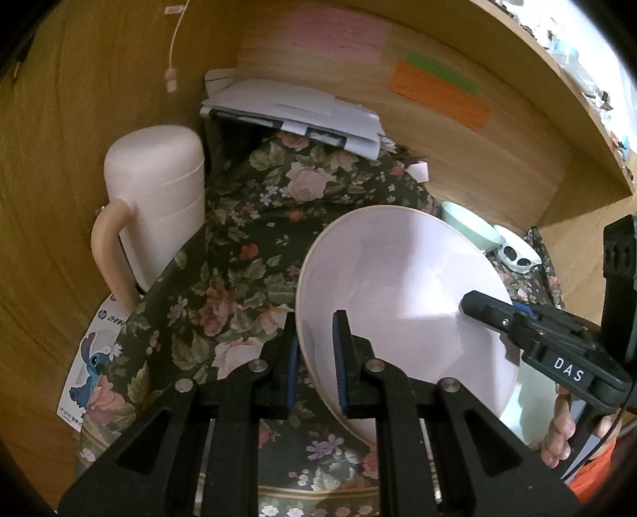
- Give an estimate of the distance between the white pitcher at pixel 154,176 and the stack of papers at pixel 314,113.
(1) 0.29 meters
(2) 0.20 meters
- 2
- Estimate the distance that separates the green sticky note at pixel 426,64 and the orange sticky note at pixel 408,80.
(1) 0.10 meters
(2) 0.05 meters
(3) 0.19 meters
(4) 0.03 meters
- 2
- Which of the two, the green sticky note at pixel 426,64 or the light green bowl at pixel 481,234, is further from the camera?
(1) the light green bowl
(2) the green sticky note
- 1
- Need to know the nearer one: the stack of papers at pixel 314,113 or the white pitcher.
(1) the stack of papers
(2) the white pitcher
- 2
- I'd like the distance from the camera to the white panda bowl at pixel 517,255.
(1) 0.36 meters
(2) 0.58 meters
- 1
